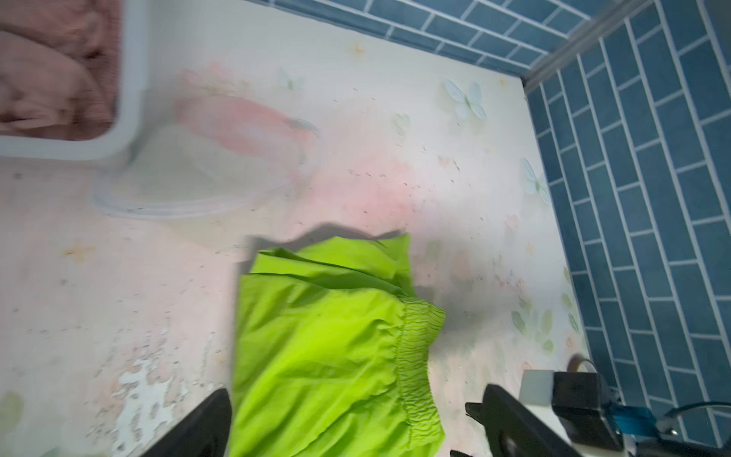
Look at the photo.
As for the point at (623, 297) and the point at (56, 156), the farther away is the point at (623, 297).
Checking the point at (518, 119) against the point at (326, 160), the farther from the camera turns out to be the point at (518, 119).
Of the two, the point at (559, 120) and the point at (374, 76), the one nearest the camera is the point at (374, 76).
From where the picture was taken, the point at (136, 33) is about 21.3 centimeters away.
